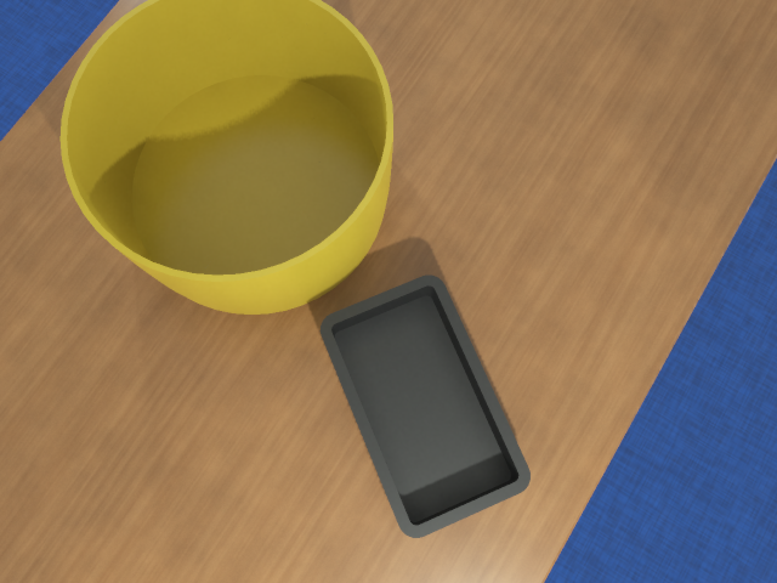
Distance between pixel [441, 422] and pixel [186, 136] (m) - 0.308 m
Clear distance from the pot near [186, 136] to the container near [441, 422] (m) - 0.022 m
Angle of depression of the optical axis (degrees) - 76 deg
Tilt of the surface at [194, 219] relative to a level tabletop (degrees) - 0 deg
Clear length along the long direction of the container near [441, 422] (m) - 0.149 m
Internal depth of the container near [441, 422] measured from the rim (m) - 0.030 m
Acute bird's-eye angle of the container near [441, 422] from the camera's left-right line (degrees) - 67 deg
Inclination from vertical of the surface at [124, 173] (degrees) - 4 deg
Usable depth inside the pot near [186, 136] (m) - 0.111 m
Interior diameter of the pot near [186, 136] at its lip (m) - 0.208 m
